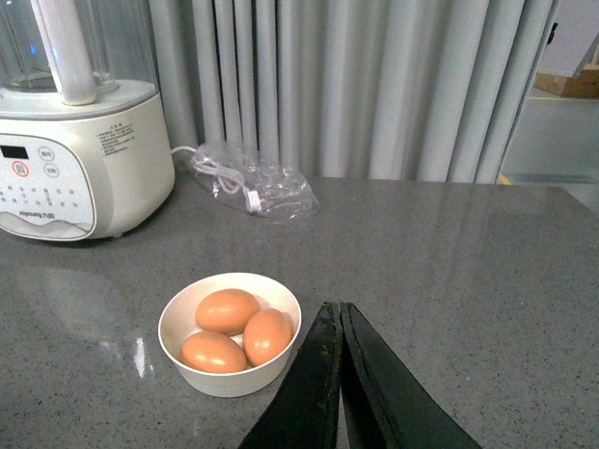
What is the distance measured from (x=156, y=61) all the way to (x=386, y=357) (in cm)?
64.9

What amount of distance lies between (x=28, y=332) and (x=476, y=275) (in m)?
0.482

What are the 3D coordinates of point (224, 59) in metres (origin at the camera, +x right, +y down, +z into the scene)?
(-0.117, -0.258, 0.597)

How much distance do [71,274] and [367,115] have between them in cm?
51.2

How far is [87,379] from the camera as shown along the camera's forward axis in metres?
0.322

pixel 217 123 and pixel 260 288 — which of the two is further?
pixel 217 123

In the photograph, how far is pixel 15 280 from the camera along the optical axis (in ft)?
1.419

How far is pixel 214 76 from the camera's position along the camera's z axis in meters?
0.617

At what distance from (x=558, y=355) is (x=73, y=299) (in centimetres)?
48.6

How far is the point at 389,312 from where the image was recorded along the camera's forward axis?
39.7cm

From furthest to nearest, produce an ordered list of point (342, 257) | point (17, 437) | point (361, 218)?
point (361, 218), point (342, 257), point (17, 437)

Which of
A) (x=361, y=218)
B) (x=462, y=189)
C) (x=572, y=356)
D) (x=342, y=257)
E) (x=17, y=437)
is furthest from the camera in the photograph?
(x=462, y=189)

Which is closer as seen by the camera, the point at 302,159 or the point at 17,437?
the point at 17,437

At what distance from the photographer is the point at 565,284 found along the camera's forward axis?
0.439 m

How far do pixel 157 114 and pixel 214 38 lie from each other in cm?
16.9

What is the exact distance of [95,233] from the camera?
1.510ft

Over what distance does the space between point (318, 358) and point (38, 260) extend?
50.7 cm

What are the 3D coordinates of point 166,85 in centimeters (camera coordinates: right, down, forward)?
(-21.7, -22.7, 62.4)

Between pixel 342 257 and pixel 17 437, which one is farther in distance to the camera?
pixel 342 257

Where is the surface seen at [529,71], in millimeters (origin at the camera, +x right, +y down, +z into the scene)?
(350, -233, 583)

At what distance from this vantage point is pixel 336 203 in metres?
0.614

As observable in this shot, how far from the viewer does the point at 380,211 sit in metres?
0.594

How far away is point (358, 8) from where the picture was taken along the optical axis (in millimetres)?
575
